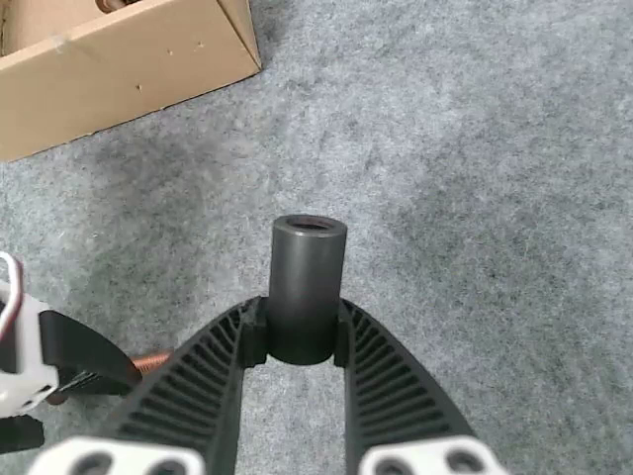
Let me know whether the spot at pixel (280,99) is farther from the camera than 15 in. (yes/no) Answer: no
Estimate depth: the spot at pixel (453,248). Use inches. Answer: roughly 8 in
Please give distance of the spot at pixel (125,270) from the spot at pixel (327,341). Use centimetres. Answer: roughly 17 cm
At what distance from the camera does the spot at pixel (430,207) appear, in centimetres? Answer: roughly 22 cm
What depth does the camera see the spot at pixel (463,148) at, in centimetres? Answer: roughly 23 cm
